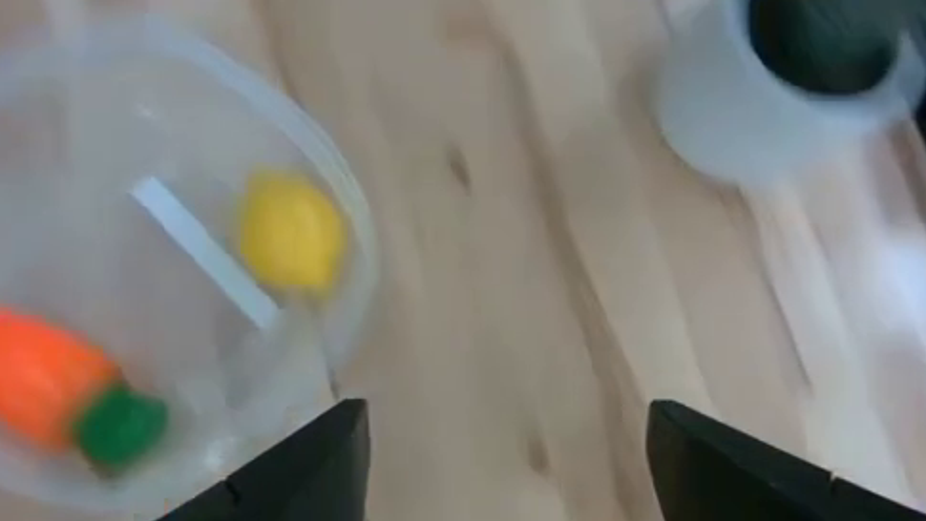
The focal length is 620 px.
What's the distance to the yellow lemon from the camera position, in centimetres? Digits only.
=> 24.4
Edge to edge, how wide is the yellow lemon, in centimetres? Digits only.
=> 4.7
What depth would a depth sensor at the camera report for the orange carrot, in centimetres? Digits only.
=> 21.9
